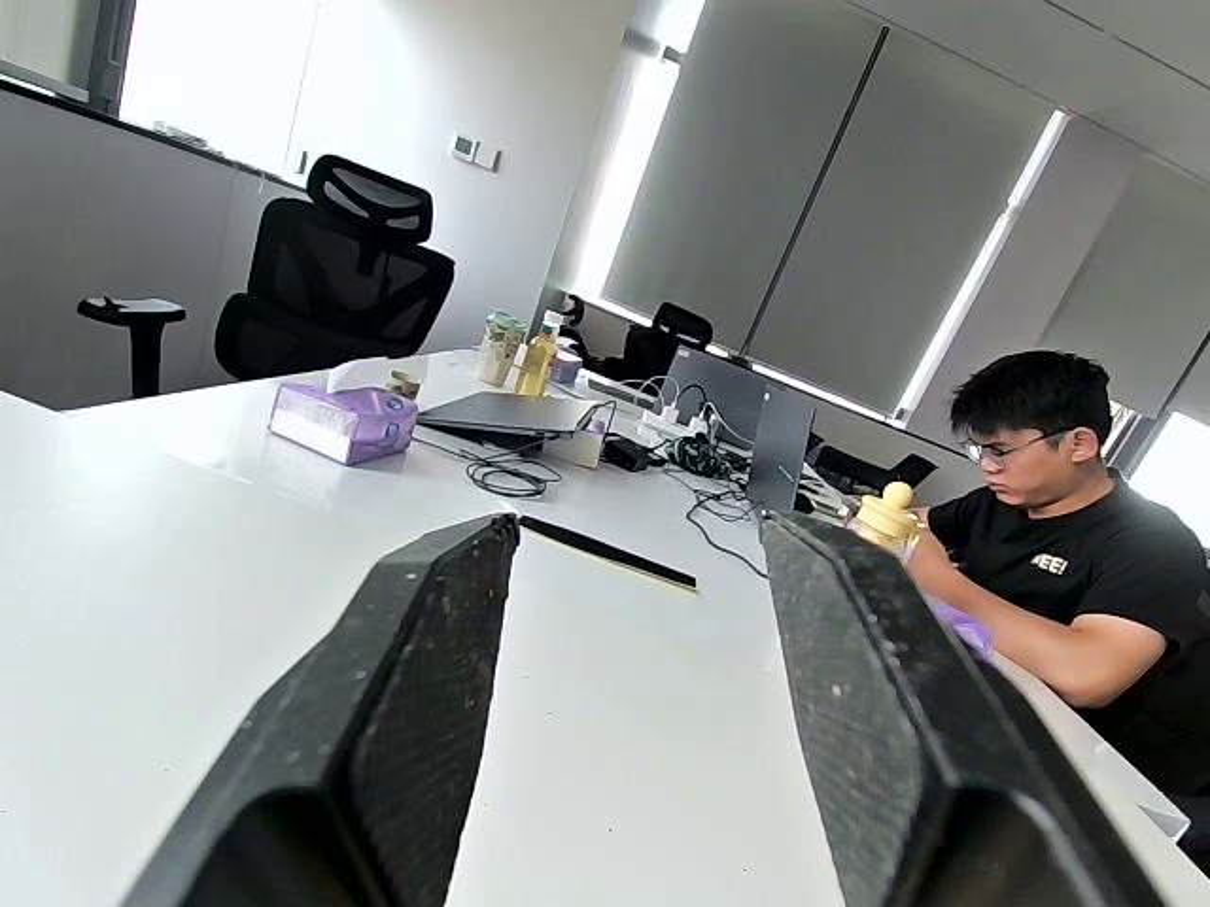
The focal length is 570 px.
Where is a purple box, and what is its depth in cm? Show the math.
Location: (367, 424)
Opposite edges: (340, 461), (345, 391)
Apparent size = √((345 − 340)² + (461 − 391)²) = 70 px
Actual size ≈ 7.4 cm
Depth = focal length × actual size ÷ apparent size = 570 × 7.4 ÷ 70 = 60.3 cm
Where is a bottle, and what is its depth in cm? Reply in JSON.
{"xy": [543, 348], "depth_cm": 116.6}
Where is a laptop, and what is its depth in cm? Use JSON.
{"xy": [787, 414], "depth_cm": 96.0}
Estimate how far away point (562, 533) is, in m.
0.644
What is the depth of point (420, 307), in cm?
155.9
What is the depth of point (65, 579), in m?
0.324
